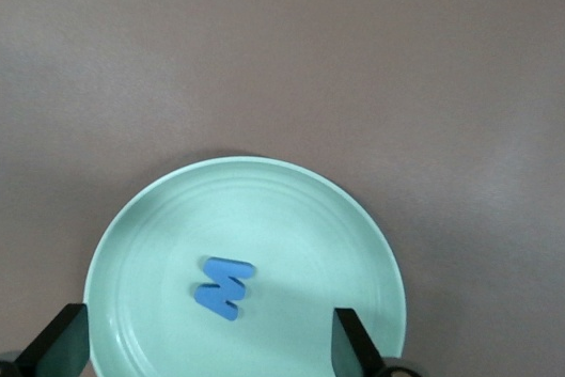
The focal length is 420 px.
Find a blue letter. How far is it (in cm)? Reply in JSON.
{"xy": [223, 286], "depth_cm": 27.3}
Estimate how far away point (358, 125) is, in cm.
27.4
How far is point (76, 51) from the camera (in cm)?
27.8
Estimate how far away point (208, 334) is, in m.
0.278
